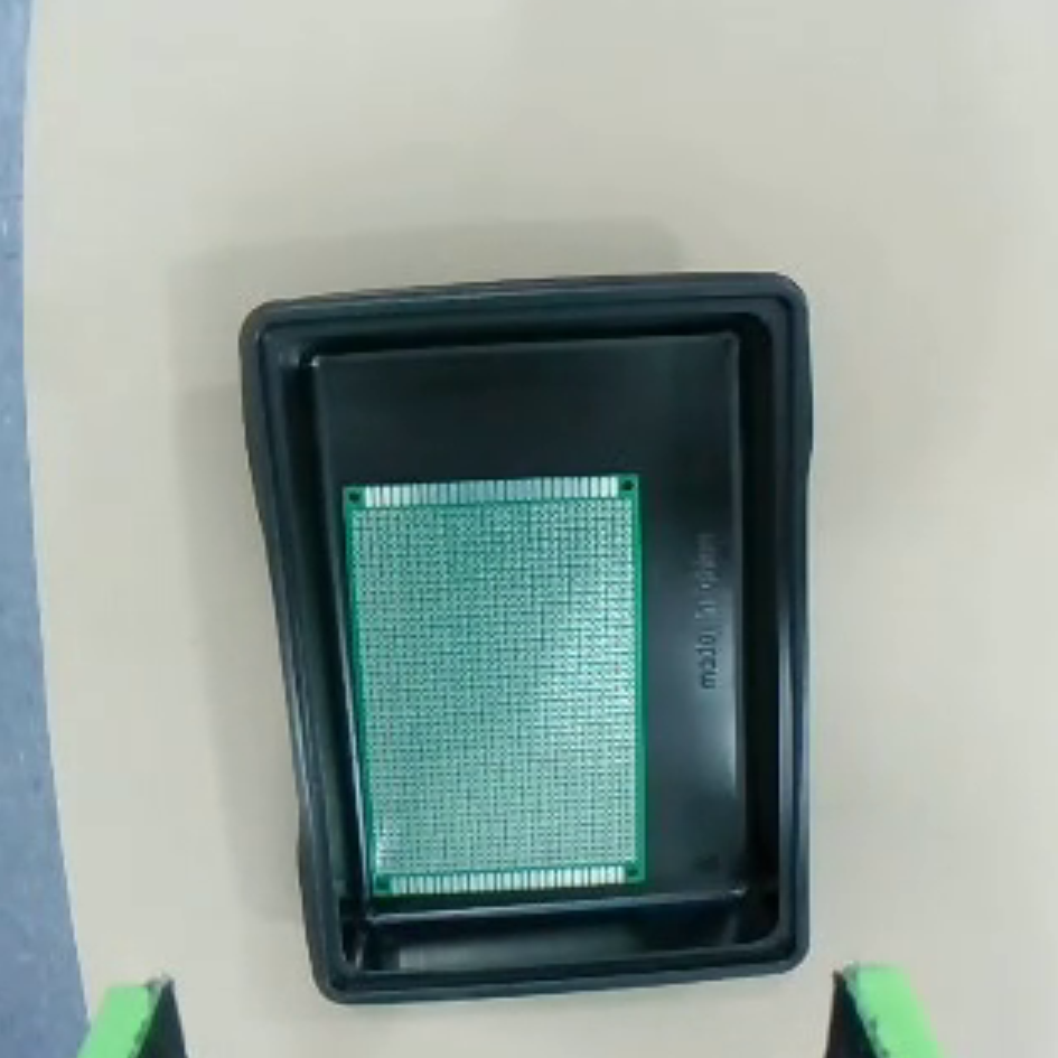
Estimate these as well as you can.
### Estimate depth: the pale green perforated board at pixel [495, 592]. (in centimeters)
Approximately 32.5 centimeters.

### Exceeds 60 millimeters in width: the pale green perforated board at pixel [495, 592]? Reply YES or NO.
YES

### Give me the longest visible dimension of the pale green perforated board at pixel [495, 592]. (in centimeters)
That's around 11.8 centimeters.

